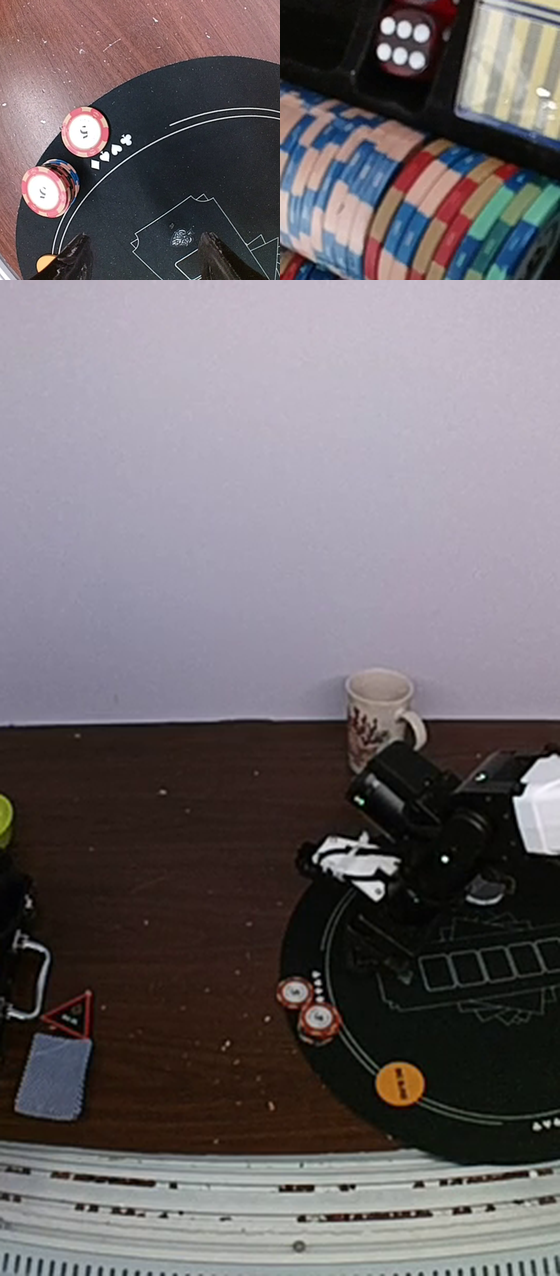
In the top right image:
Given 12 cm, is the spot at (329,252) nearer the camera than that? Yes or no?
Answer:
yes
Looking at this photo, what's the depth of the spot at (342,23)?
Answer:
12.1 cm
does the spot at (485,7) exceed 20 cm in distance from the camera
Yes or no?
Answer:
no
Along the viewing direction, how far away is the spot at (479,99)?
Answer:
8.6 cm
Next, the distance between the spot at (342,23) and the spot at (479,99).
Answer:
5.4 cm
Determine the distance from the spot at (463,41) to the spot at (485,7).
Answer:
1.0 cm
what is distance of the spot at (380,37) to the camera
Answer:
10.0 cm
